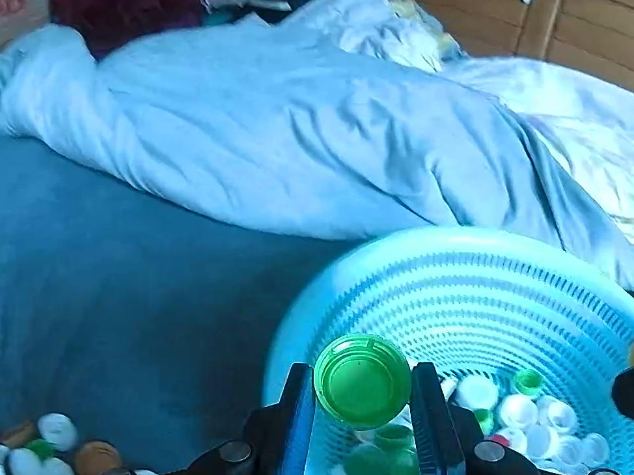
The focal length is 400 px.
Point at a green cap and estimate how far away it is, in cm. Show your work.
Location: (361, 381)
Endpoints: (362, 334), (362, 431)
Size in the image = 431 − 334 = 97 px
Actual size ≈ 3.0 cm
Depth = focal length × actual size / size in the image = 400 × 3.0 / 97 = 12.4 cm
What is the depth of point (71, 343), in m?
0.358
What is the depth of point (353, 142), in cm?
57.3
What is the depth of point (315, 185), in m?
0.564
